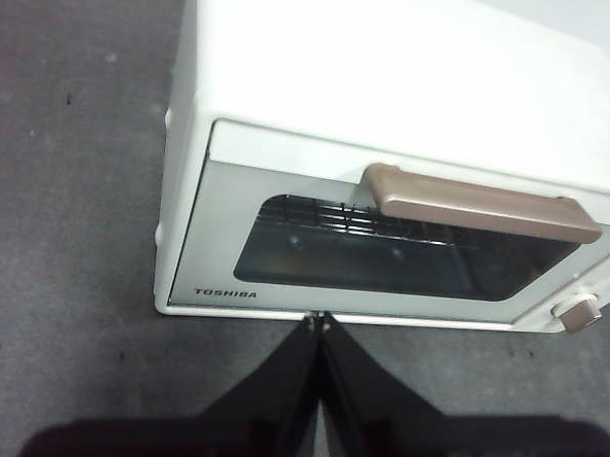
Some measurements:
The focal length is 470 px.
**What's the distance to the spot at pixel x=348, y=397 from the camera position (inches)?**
Roughly 3.3 in from the viewpoint.

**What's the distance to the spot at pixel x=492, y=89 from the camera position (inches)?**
Roughly 11.3 in from the viewpoint.

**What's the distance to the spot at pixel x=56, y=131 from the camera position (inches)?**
Roughly 16.7 in from the viewpoint.

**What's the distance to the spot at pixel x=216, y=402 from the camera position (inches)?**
Roughly 3.3 in from the viewpoint.

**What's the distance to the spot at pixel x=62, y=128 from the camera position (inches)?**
Roughly 16.8 in from the viewpoint.

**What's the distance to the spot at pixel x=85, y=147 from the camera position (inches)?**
Roughly 16.6 in from the viewpoint.

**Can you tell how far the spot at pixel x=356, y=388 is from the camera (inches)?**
Maybe 3.4 in.

